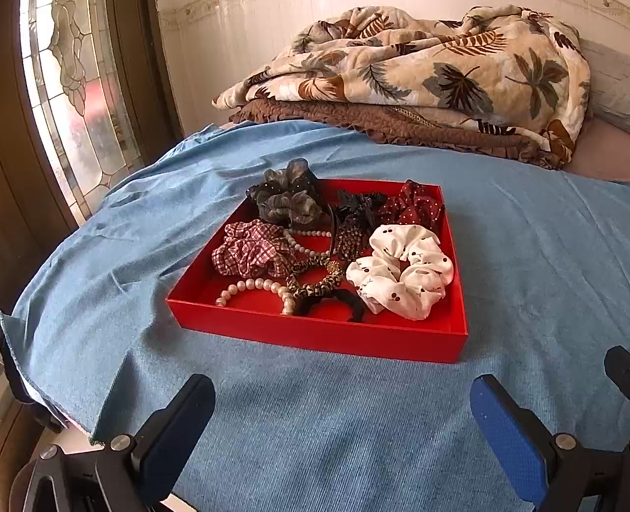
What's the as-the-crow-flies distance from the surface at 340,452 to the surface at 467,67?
The distance is about 26 in.
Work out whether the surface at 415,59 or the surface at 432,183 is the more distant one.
I'd go with the surface at 415,59.
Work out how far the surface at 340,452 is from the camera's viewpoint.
Its depth is about 6 in.
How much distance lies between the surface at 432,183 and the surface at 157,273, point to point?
I get 16 in.
